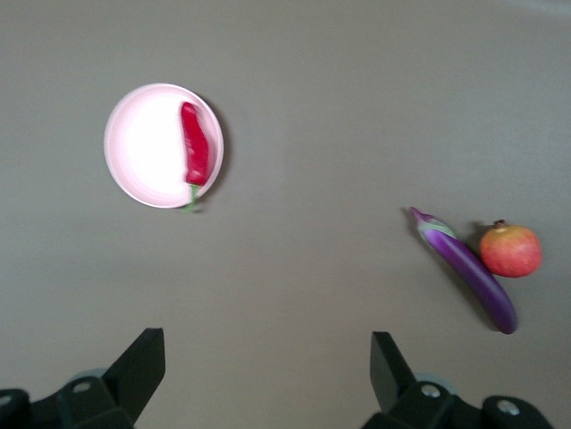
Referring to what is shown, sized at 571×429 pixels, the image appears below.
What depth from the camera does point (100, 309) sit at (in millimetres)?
634

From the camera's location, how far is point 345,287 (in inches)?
22.73

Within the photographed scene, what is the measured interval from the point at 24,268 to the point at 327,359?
575 mm

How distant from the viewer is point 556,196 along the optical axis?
527 mm

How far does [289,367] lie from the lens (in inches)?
23.59

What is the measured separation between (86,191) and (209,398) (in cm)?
42.7

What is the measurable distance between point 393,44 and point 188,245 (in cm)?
46.4

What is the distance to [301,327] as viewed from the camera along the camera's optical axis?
0.59 meters

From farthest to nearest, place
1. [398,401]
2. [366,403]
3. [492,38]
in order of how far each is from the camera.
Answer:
[366,403], [492,38], [398,401]

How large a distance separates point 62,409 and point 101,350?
64.2 centimetres

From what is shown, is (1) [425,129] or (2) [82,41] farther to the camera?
(2) [82,41]

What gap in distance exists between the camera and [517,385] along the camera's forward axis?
0.55 meters

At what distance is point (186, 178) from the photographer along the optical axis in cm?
55.4

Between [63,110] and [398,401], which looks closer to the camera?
[398,401]

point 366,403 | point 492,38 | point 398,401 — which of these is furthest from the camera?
point 366,403

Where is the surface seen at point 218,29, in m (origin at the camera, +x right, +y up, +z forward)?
(-0.108, 0.299, 0.571)

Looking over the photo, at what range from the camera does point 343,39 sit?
0.55m

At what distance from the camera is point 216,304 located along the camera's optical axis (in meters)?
0.61

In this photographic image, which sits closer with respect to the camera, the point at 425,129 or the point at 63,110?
the point at 425,129

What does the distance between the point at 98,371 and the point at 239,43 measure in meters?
0.62

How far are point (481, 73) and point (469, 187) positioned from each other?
0.17m

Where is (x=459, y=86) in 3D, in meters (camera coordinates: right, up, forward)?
(0.267, 0.195, 0.532)

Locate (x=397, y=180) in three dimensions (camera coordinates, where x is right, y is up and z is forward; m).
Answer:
(0.177, 0.053, 0.555)
